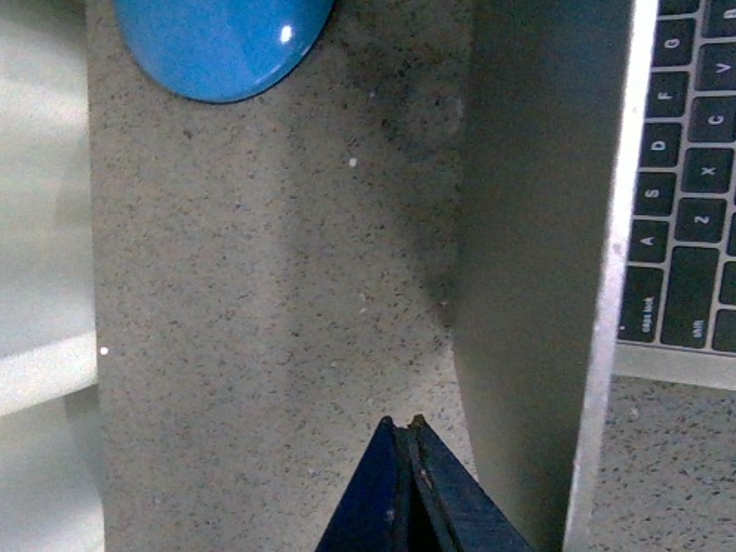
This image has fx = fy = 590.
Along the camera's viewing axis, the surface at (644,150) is 24cm out.
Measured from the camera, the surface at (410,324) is 29cm away.
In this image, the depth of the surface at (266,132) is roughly 31cm.
